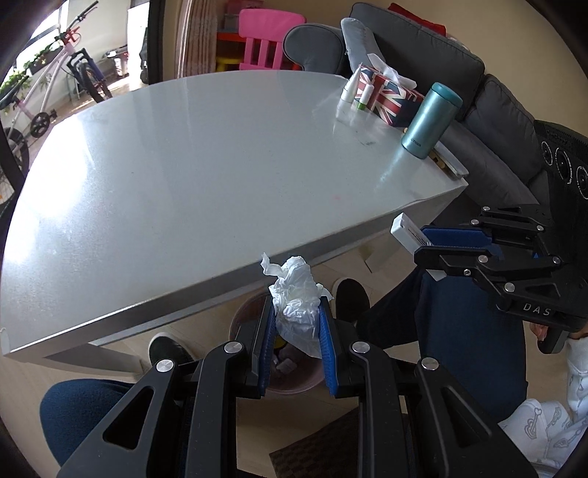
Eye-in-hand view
Prompt: Judging from the image, how far is the point at 325,355 from the point at 314,254?
A) 7.3cm
B) 16.4cm
C) 10.9cm
Response: B

Prompt: please estimate depth for the point at 204,334
A) 54.2cm
B) 80.4cm
C) 119.1cm
D) 176.5cm
Response: A

Prompt: Which of these is closer to the viewer: the point at 217,227 or the point at 332,72?
A) the point at 217,227
B) the point at 332,72
Response: A

Prompt: Compare the depth of the point at 314,254 and the point at 325,355; which is closer to the camera?
A) the point at 314,254
B) the point at 325,355
Response: B

Prompt: Need to know the nearer one: the point at 268,427 or the point at 350,294.
A) the point at 350,294
B) the point at 268,427
Response: B

